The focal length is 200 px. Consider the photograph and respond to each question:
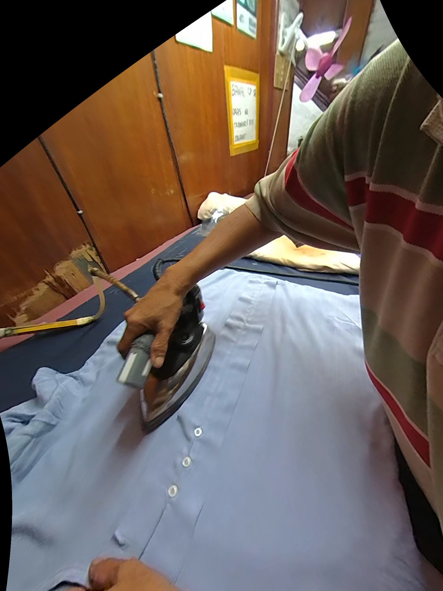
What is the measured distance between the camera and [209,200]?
93.3 cm

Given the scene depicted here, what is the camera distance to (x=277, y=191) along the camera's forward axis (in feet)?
0.90

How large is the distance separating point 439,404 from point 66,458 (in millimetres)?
425

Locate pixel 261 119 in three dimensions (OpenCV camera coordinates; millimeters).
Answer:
(246, -1079, 1235)

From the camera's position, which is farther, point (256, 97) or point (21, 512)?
point (256, 97)

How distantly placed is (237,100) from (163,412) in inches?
53.33

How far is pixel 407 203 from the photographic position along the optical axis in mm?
156

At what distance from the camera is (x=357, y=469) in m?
0.24

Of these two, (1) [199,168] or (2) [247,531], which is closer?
(2) [247,531]

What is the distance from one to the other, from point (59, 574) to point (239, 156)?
145.3 cm

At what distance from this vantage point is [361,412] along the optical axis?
29.5cm

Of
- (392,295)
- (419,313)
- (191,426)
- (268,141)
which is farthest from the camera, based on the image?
(268,141)

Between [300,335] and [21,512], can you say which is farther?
[300,335]

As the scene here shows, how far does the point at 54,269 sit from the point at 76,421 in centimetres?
40.6

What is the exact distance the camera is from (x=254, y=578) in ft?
0.63

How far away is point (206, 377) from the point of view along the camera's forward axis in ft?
1.17

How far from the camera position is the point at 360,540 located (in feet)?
0.66

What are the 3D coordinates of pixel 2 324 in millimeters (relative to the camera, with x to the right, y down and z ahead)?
(-514, 68, 473)

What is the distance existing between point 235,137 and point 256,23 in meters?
0.50

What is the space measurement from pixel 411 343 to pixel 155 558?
32.7 centimetres

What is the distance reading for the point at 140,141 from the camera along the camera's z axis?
59.1cm

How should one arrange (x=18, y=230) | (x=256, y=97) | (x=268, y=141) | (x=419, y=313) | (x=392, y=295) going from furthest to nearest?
1. (x=268, y=141)
2. (x=256, y=97)
3. (x=18, y=230)
4. (x=392, y=295)
5. (x=419, y=313)

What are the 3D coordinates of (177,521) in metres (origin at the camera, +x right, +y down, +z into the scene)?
(-0.048, 0.250, 0.223)
